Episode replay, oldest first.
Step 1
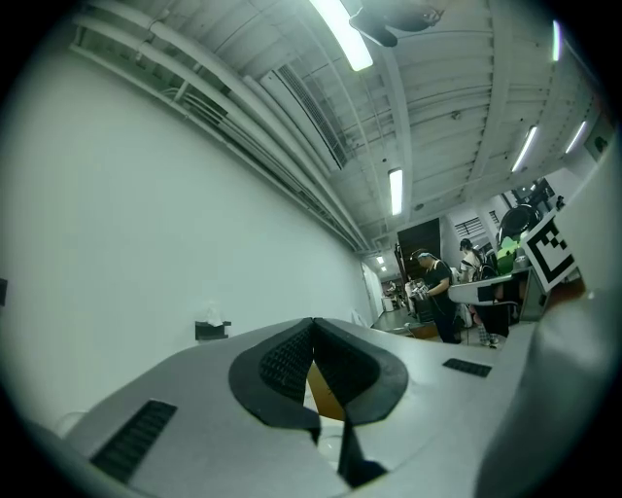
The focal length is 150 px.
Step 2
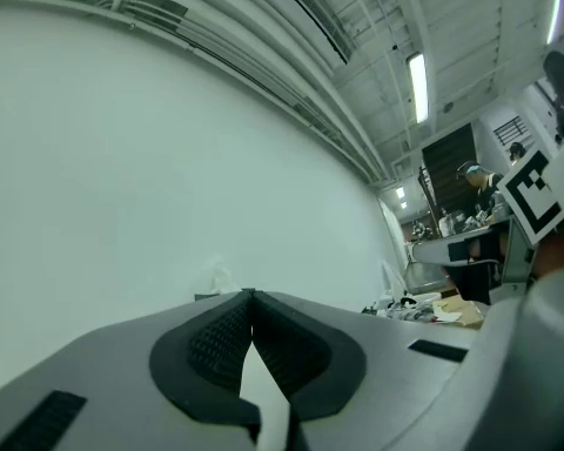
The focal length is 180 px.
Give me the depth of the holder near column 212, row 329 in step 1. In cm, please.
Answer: 70 centimeters
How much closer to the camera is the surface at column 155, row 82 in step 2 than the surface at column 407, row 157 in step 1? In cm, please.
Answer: 115 centimeters
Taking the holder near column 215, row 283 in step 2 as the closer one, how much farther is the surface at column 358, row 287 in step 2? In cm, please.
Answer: 99 centimeters
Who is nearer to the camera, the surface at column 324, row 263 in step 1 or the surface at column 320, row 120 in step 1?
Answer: the surface at column 320, row 120 in step 1
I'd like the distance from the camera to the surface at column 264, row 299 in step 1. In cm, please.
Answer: 114 centimeters
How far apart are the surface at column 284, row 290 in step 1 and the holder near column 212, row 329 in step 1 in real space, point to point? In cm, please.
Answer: 74 centimeters
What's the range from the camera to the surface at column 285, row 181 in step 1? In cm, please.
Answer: 191 centimeters
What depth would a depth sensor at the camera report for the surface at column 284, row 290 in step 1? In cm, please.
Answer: 137 centimeters
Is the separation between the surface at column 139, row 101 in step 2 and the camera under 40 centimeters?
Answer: no
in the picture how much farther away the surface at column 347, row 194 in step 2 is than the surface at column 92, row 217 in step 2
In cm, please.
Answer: 188 centimeters
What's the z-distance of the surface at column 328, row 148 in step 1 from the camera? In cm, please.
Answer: 154 centimeters
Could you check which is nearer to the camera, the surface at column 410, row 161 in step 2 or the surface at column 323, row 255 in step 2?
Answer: the surface at column 323, row 255 in step 2
